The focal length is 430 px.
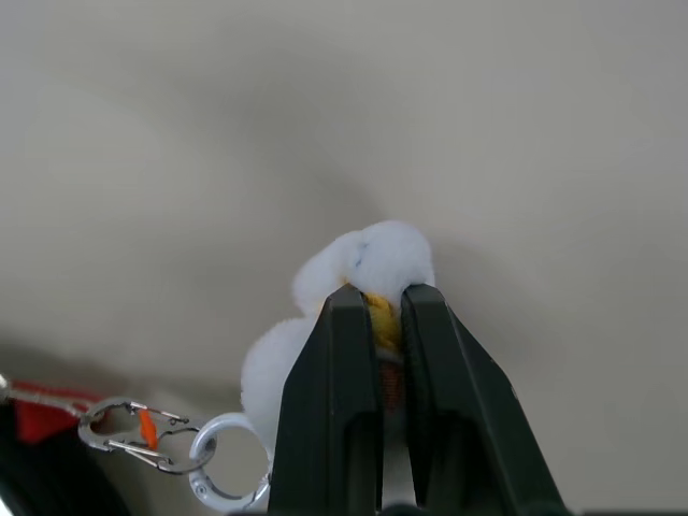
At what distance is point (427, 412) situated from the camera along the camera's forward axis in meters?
0.062

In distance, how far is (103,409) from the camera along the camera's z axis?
13.5 centimetres

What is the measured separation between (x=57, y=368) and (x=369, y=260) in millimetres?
114

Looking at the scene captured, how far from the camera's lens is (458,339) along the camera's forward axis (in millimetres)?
71

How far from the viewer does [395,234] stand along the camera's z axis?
96 millimetres

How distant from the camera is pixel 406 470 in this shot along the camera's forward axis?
0.076 m

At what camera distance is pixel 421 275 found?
0.298ft

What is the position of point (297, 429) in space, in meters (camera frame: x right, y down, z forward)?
(-0.006, 0.024, 0.061)

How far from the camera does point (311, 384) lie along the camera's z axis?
0.066 metres

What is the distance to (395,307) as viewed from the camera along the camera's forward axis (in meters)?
0.085

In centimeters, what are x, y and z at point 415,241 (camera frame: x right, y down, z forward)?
(1.8, -0.4, 9.6)

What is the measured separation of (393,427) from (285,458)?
0.026m

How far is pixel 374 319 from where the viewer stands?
0.273 feet

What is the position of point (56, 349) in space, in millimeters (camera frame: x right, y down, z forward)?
(-93, 30, 139)

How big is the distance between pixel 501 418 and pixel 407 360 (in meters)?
0.018

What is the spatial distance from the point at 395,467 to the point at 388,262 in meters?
0.039
